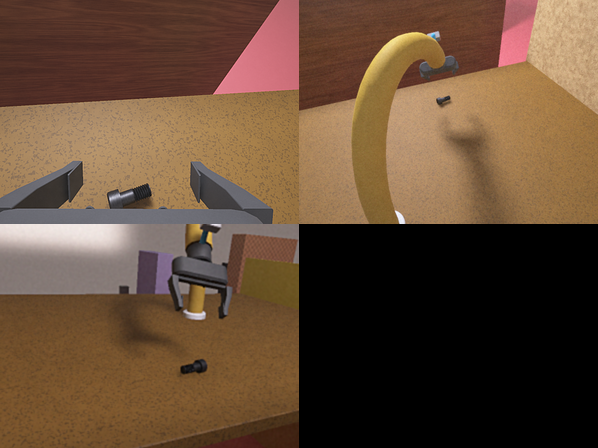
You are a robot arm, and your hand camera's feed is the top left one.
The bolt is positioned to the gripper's left.
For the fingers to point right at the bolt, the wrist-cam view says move down.
